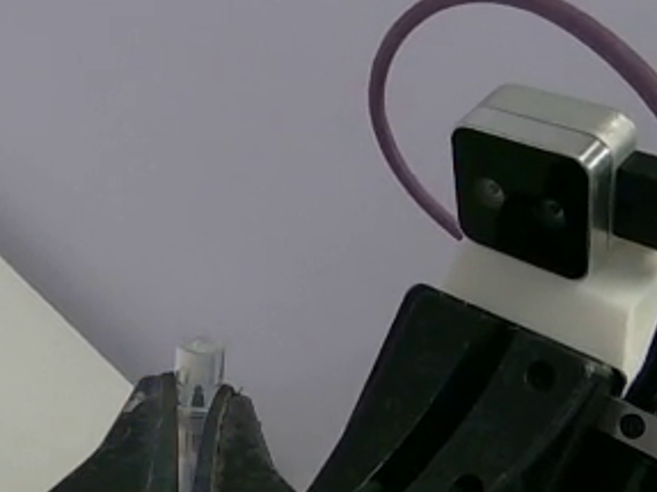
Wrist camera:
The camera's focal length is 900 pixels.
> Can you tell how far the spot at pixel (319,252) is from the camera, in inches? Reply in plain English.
The spot at pixel (319,252) appears at a camera distance of 31.6 in.
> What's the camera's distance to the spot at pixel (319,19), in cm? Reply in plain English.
Relative to the camera, the spot at pixel (319,19) sits at a depth of 76.7 cm.
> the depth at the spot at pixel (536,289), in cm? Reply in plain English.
The camera sees the spot at pixel (536,289) at a depth of 24.9 cm.
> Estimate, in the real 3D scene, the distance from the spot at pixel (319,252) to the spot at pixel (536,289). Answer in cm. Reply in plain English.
The actual distance between the spot at pixel (319,252) and the spot at pixel (536,289) is close to 55.7 cm.
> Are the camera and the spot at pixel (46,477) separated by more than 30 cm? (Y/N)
Y
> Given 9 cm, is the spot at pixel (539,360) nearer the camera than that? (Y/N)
N
